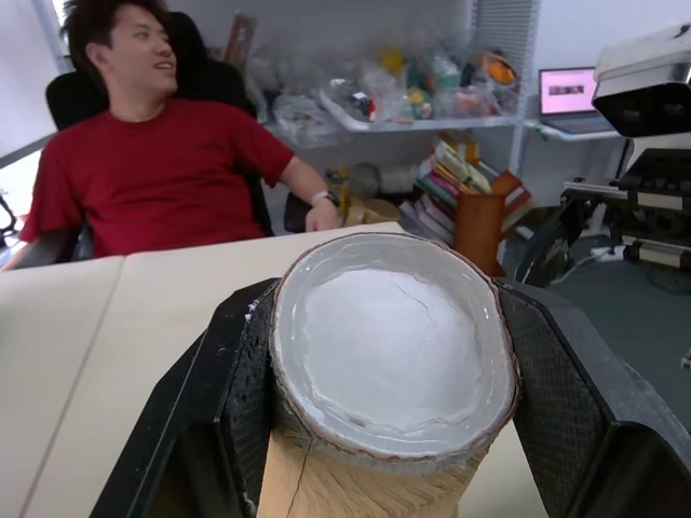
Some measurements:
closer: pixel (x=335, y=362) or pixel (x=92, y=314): Pixel (x=335, y=362)
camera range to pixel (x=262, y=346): 3.2 inches
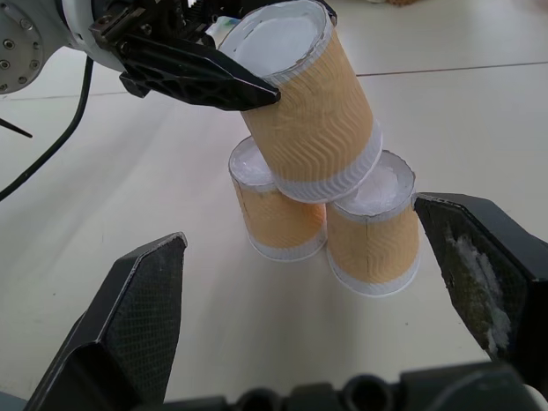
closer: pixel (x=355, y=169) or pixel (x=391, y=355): Pixel (x=355, y=169)
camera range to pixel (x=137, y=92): 6.3 inches
